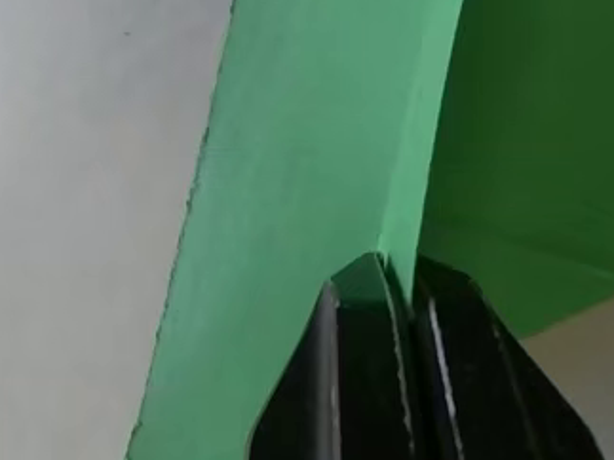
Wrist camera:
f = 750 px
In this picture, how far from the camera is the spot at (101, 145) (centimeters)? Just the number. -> 17.9
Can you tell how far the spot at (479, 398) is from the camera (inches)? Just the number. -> 2.6
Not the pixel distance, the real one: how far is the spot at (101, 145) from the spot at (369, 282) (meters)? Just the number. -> 0.114
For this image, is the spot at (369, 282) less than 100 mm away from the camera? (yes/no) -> Yes
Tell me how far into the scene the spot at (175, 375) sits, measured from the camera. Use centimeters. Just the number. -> 14.1
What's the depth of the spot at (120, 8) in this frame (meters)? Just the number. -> 0.189
